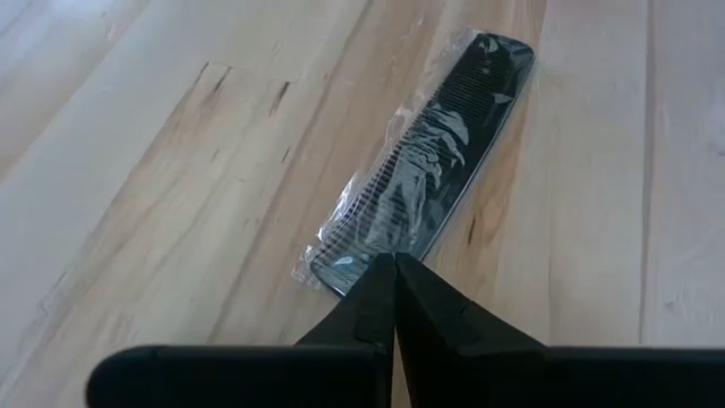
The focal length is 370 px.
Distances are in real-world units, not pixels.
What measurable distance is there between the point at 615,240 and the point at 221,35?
0.123 metres

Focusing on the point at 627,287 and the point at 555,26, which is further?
the point at 555,26

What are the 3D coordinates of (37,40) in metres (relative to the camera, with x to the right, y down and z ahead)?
(-0.107, -0.055, 0.119)

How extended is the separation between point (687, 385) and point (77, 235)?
116 mm

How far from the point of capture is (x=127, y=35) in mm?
119

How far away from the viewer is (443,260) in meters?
0.087

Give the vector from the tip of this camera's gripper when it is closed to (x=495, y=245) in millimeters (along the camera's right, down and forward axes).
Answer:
(21, -10, -22)

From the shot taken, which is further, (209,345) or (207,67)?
(207,67)

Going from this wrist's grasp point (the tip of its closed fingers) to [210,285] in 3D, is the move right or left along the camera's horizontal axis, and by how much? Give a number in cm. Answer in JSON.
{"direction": "left", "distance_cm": 4.7}

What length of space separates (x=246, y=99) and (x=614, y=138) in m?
0.101

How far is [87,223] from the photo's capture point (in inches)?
3.58

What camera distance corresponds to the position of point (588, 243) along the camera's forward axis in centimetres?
8.6

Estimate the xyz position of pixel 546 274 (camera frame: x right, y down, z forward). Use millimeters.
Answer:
(42, 15, 84)

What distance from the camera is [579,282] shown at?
0.083 metres

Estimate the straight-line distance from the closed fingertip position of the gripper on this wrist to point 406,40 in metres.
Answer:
0.069

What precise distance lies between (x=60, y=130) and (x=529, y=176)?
12.8cm

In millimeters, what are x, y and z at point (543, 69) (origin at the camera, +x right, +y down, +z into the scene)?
(51, -39, 104)

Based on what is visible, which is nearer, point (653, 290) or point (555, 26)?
point (653, 290)

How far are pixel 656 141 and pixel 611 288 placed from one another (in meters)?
0.043

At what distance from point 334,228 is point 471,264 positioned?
3.4 cm

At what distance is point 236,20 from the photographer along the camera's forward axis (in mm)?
121

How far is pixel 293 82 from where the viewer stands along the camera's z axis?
10.6 cm

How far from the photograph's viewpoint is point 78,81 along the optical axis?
4.41 inches

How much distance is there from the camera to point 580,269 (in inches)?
3.31
